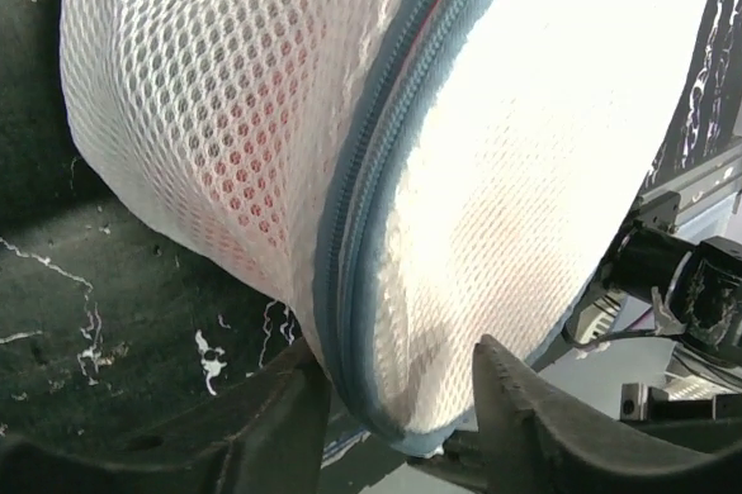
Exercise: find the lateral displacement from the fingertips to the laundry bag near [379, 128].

left 0.2cm

